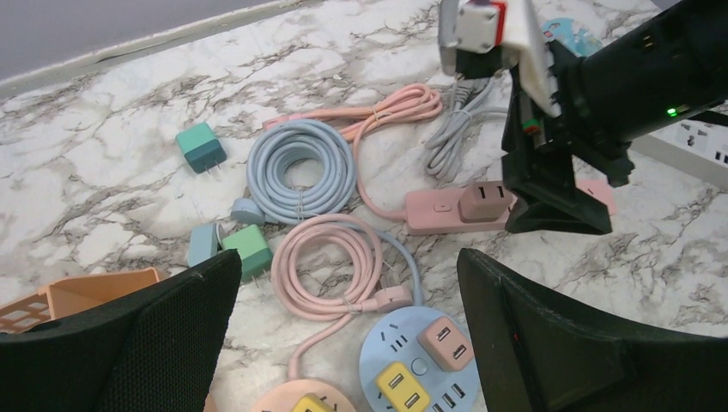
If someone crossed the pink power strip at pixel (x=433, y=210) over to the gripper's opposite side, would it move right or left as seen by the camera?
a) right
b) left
b
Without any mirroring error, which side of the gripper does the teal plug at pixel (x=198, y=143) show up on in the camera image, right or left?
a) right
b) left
b
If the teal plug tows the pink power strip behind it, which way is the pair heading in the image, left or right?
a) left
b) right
a
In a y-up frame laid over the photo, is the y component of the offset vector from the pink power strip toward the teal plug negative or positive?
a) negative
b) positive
b
